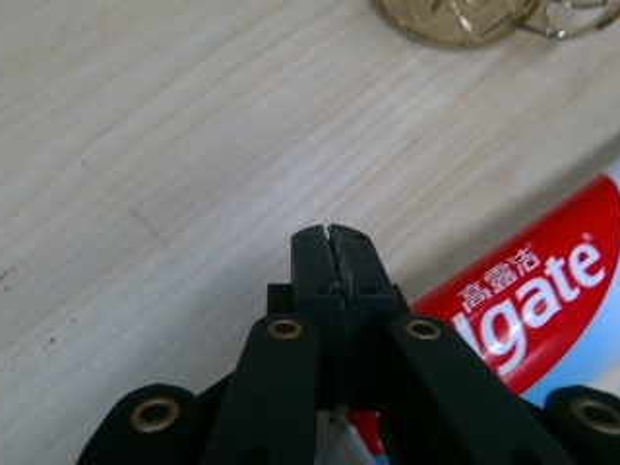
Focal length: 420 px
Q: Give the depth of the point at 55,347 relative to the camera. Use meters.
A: 0.115 meters, roughly.
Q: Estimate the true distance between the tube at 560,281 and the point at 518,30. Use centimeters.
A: About 12.1 centimeters.
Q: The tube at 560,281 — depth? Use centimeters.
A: 11.5 centimeters or so.
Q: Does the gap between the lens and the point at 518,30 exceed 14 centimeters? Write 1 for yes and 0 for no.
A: 1
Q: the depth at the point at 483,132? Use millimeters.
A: It's 158 millimeters away.
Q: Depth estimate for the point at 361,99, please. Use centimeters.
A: I'd say 15.9 centimeters.
